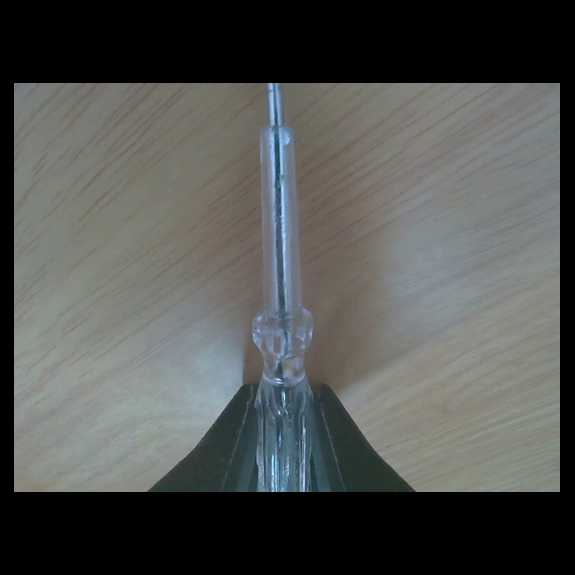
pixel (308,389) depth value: 8.6 centimeters
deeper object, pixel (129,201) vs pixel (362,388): pixel (362,388)
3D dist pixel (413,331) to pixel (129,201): 7.3 centimeters
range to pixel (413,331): 8.5 centimeters
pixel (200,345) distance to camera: 8.7 centimeters
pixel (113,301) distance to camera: 8.2 centimeters
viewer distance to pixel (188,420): 10.0 centimeters
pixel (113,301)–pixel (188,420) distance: 4.3 centimeters
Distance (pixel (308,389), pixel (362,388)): 1.7 centimeters
